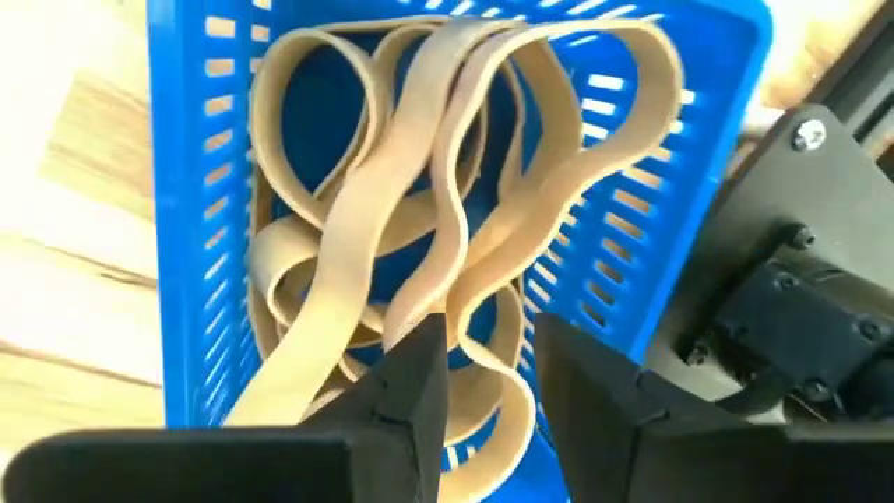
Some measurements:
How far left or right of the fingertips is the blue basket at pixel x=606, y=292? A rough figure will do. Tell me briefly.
For the blue basket at pixel x=606, y=292: 0.03 m to the right.
